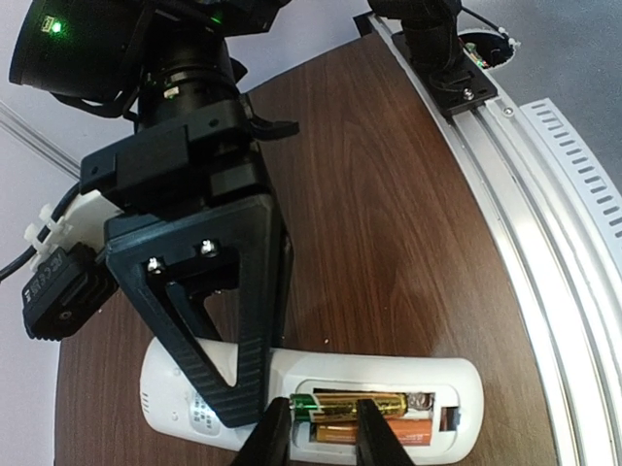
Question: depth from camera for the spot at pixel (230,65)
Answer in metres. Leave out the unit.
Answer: 0.151

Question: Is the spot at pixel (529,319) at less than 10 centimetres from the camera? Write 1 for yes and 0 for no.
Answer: 0

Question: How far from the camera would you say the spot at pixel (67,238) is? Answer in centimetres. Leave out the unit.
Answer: 12.1

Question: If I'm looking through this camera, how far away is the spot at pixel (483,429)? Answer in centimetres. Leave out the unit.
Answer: 18.2

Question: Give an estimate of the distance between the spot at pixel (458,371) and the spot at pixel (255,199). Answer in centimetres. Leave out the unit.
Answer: 9.4

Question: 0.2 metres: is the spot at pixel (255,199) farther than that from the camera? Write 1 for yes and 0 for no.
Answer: 0

